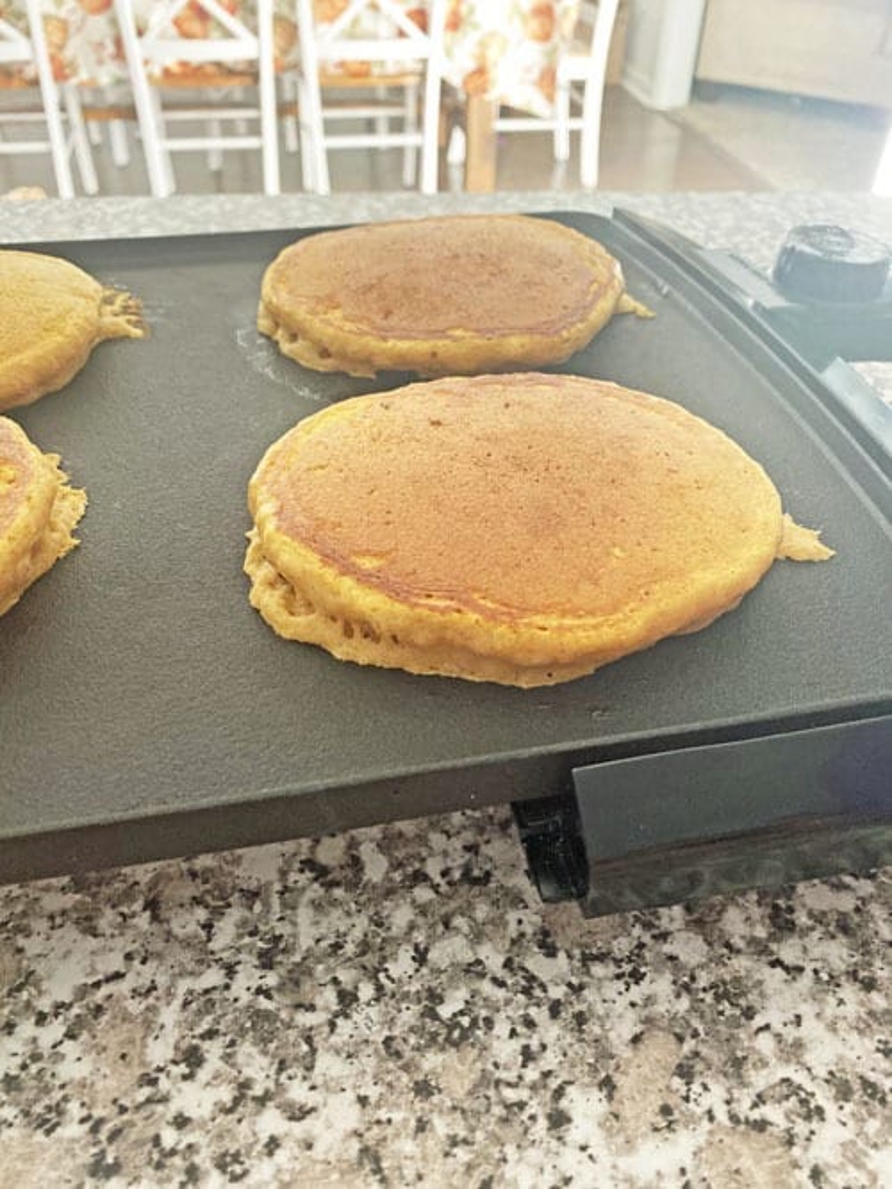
the wooden chair leg at (79,139) breadth ... 0.05 meters
